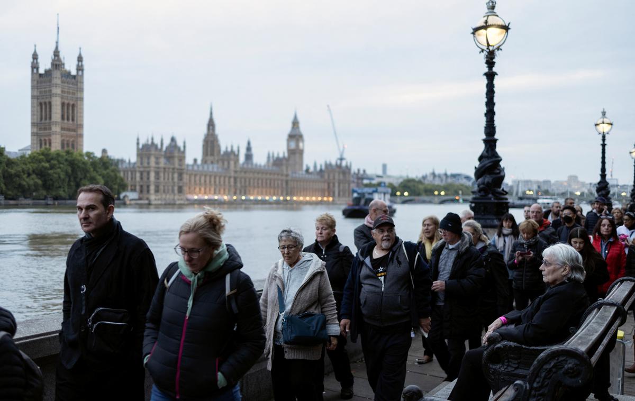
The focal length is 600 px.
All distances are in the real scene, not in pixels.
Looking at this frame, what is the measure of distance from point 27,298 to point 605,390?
12.1 meters

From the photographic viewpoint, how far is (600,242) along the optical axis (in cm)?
615

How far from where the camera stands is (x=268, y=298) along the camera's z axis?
3.78 meters

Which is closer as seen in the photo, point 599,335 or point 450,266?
point 599,335

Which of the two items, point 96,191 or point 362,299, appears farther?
point 362,299

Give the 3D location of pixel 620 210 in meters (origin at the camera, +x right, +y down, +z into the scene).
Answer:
(4.93, 0.16, 9.81)

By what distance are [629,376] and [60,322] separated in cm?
459

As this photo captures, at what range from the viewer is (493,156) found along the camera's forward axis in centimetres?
837

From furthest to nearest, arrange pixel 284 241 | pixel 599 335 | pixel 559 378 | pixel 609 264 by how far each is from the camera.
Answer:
pixel 609 264 > pixel 284 241 > pixel 599 335 > pixel 559 378

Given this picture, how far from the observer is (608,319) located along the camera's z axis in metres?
2.75

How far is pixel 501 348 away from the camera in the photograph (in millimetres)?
2521

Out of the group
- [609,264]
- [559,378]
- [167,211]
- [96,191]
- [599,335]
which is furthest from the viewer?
[167,211]

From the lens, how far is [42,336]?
3.32 meters

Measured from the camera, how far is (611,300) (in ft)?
11.1

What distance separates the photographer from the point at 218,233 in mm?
2715

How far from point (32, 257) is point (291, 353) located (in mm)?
17593

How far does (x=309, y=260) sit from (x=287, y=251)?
171mm

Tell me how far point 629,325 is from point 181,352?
645 cm

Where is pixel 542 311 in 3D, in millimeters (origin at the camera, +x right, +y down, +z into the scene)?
(1223, 602, 3281)

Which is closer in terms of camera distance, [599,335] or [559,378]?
[559,378]

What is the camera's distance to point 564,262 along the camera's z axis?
3365 mm

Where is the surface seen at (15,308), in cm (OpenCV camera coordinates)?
(-563, 201, 1126)

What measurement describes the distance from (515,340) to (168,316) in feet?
6.14
